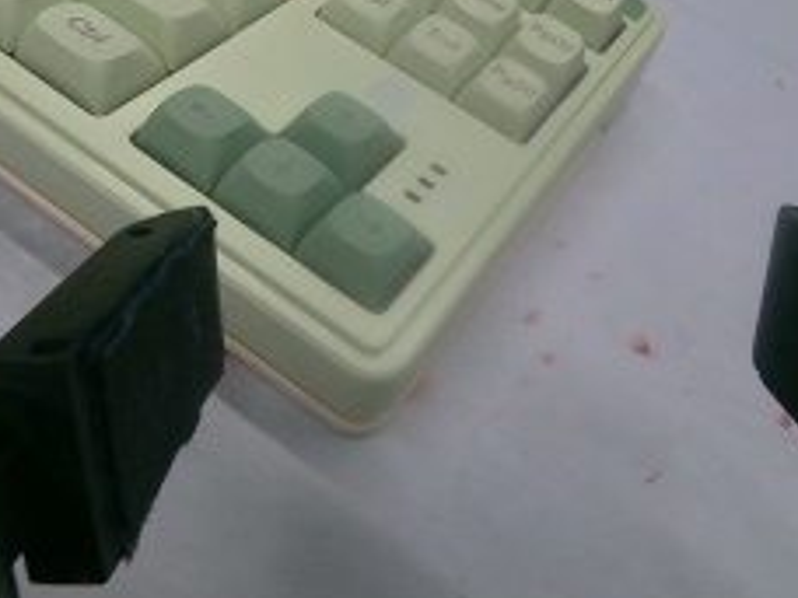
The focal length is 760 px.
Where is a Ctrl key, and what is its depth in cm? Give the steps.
Location: (92, 61)
Edges: (35, 17), (136, 92)
Apparent size = √((136 − 35)² + (92 − 17)²) = 126 px
True size ≈ 2.3 cm
Depth = focal length × true size / apparent size = 760 × 2.3 / 126 = 13.9 cm
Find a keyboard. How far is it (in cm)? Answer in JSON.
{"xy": [197, 8], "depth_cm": 15.7}
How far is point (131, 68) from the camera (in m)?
0.146
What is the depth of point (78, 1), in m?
0.157
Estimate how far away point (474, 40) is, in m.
0.177
